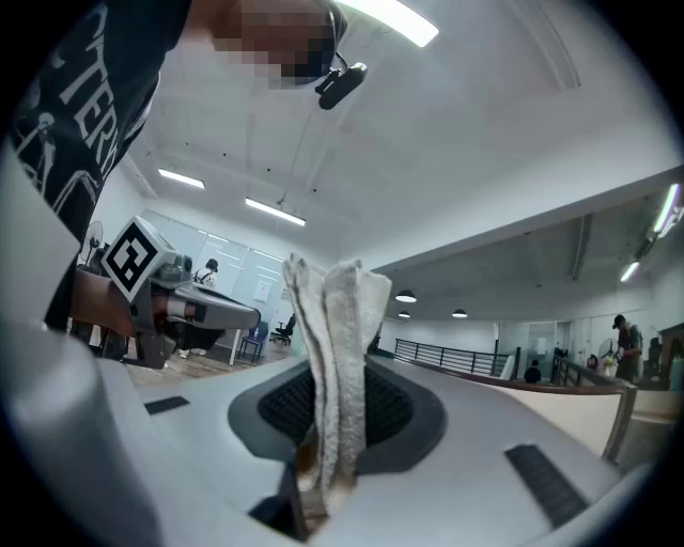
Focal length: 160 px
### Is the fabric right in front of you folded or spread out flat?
It is folded and bunched together, standing upright.

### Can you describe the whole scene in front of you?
A pale, folded piece of fabric is held upright close to my camera, above a grey surface with dark patches. On the left, someone in a dark printed top has a hand-held device with a black-and-white square marker on it. Behind is a bright, white-walled indoor space with ceiling lights, chairs, railings and a few people in the distance.

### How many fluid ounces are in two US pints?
32 fluid ounces

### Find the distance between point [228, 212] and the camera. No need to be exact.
It's 11 feet away.

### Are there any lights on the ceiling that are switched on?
Yes, several are lit.

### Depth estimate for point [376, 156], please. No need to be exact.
Depth: 7 feet.

